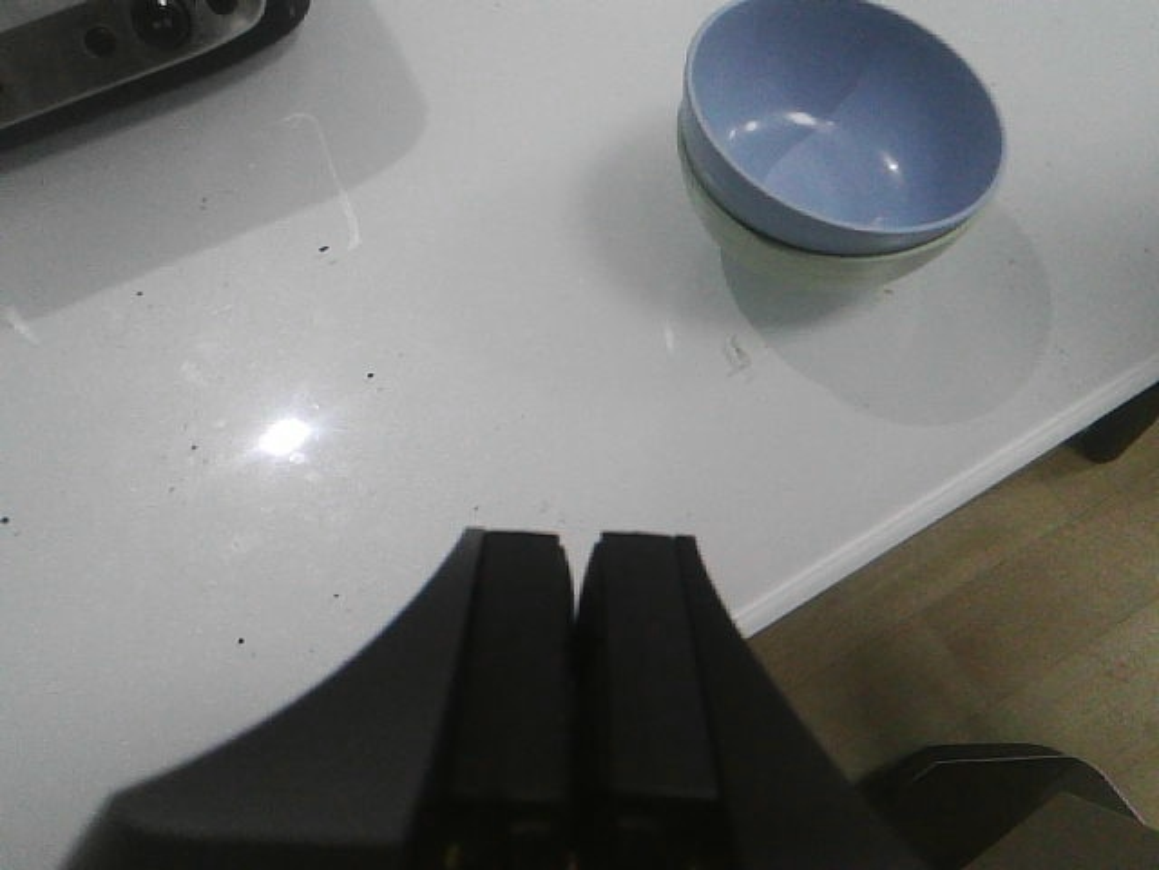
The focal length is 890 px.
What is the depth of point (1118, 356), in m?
0.38
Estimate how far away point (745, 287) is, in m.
0.40
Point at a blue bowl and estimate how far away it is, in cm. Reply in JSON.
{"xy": [839, 127], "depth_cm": 41.5}
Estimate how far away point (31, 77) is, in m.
0.42
